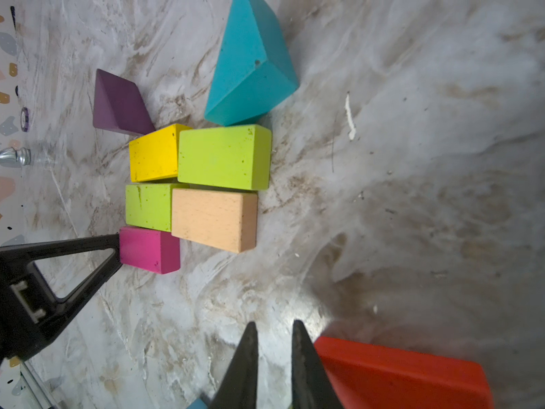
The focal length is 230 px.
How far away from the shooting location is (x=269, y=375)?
0.127 metres

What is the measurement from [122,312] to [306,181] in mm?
222

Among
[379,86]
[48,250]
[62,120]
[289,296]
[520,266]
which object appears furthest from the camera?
[62,120]

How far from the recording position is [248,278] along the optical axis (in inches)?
5.25

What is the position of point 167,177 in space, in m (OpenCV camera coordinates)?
(-0.070, -0.017, 0.154)

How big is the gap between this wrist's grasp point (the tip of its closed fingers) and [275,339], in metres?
0.033

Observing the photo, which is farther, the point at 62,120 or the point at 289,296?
the point at 62,120

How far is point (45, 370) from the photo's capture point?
0.382 meters

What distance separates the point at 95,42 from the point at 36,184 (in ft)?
0.920

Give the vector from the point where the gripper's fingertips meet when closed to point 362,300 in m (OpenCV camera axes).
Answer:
(0.037, -0.012, 0.003)

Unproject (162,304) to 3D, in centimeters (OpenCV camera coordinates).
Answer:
(-8.7, 7.4, 18.4)

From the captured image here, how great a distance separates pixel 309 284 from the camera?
0.368 ft

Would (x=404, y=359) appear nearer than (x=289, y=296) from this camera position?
Yes

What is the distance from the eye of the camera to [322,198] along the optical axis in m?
0.107

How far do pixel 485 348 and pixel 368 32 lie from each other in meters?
0.118

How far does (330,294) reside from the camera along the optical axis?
0.106m

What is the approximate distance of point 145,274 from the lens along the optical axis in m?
0.197

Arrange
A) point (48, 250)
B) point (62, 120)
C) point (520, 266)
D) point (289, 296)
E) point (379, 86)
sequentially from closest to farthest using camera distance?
1. point (520, 266)
2. point (379, 86)
3. point (289, 296)
4. point (48, 250)
5. point (62, 120)

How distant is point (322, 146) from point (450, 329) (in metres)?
0.082

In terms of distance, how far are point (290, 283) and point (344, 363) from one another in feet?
0.131

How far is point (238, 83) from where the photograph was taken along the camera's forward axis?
0.096 metres

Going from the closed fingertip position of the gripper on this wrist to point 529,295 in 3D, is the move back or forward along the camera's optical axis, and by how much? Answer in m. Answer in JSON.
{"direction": "back", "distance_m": 0.025}

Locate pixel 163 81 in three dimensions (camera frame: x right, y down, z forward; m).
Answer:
(-0.083, -0.087, 0.176)

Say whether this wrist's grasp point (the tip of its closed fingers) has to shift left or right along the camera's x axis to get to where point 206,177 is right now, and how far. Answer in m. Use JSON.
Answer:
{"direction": "left", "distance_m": 0.039}

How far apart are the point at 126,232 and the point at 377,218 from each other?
18.2 centimetres

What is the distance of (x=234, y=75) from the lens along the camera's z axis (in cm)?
9.7
